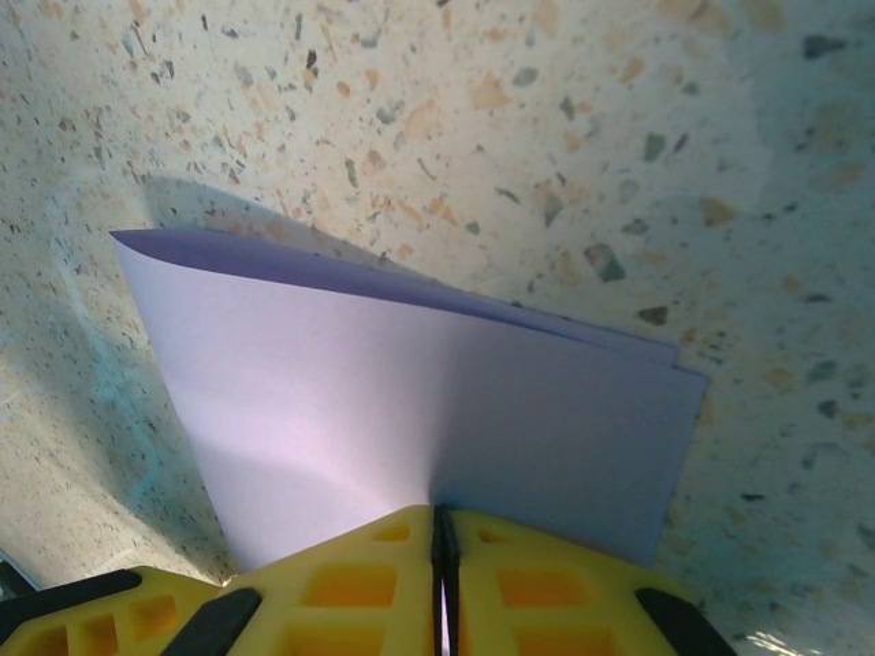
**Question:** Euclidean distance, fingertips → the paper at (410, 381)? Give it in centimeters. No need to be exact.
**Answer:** Roughly 3 cm.

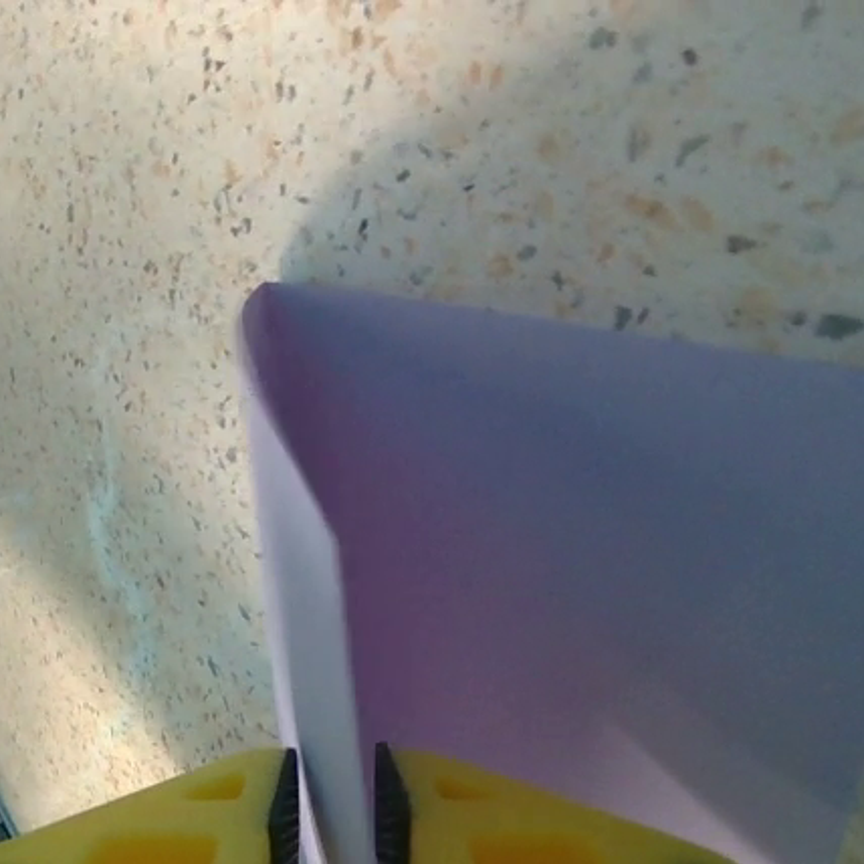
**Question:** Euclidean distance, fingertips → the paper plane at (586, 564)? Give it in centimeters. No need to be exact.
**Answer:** Roughly 4 cm.

